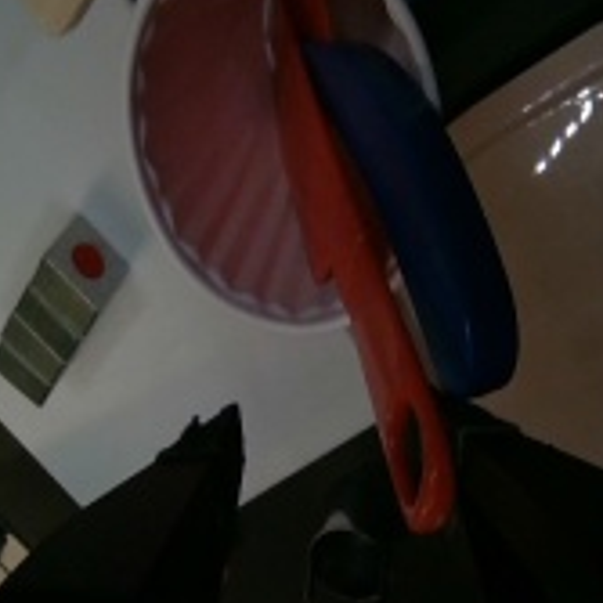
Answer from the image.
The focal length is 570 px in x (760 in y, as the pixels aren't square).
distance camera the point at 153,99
Approx. 19.4 cm
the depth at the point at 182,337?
Approx. 35.4 cm
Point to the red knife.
370,301
